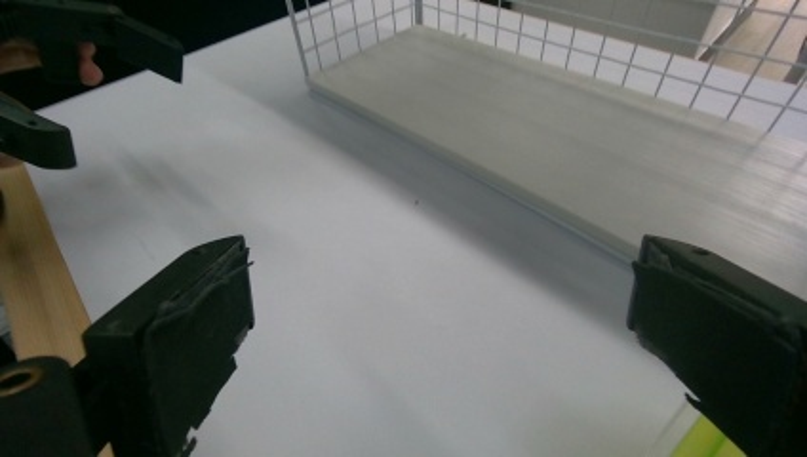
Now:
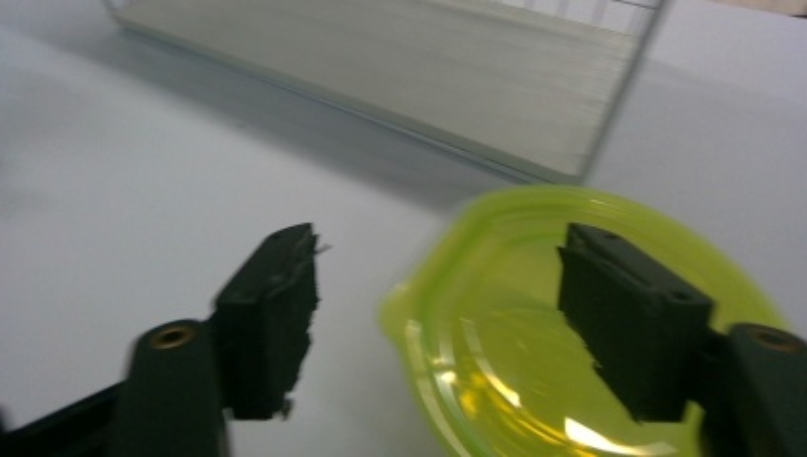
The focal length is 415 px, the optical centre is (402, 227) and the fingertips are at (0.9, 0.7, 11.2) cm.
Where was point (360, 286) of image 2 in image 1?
[533, 407]
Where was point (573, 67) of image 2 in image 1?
[778, 188]
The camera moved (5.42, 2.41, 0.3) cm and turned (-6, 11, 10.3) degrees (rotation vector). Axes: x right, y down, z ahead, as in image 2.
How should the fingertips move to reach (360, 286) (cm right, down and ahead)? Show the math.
Match in image 1: (533, 407)
Lens distortion: small
With the camera's turn undone = (533, 407) rotated by (6, -11, -10.3) degrees = (470, 334)
Parallax in x = 470 − 360 = 110 px
Pixels from centre = 470 − 402 = 68 px
Depth = (focal length × move right − pixels from centre × move ahead) / parallax = (415 × 5.42 − 68 × 0.3) / 110 = (2249.3 − 20.4) / 110 = 2228.9 / 110 = 20.3 cm
Right of the camera = (x − centre x) × depth / focal length = (360 − 402) × 20.3 / 415 = -2.1 cm
Down from the camera = (y − centre y) × depth / focal length = (286 − 227) × 20.3 / 415 = 2.9 cm
Offset = (right, down, depth) − fingertips = (-2.1, 2.9, 20.3) − (0.9, 0.7, 11.2) = (-3.0, 2.2, 9.1) cm
Between the fingers? no
